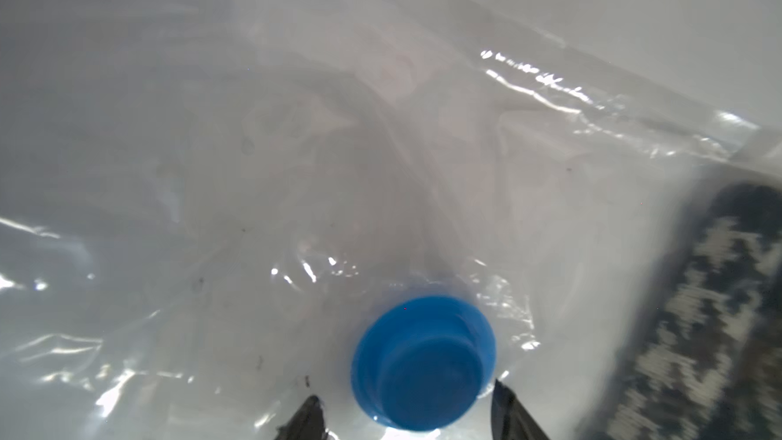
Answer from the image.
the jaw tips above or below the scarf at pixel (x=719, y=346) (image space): Below.
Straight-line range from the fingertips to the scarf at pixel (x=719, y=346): 12 cm.
